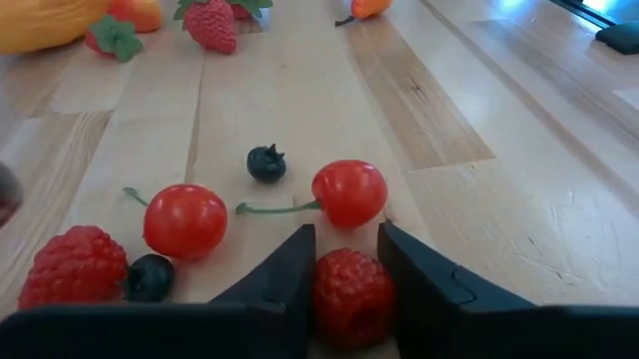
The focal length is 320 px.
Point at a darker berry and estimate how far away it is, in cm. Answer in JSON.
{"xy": [150, 278], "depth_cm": 9.5}
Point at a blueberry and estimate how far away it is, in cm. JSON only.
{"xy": [267, 164], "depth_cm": 12.7}
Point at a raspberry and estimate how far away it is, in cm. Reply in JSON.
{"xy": [351, 296], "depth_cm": 7.8}
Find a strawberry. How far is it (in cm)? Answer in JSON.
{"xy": [212, 24], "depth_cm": 19.7}
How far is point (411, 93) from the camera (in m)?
0.175
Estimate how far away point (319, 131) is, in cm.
15.5
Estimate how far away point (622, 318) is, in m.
0.035
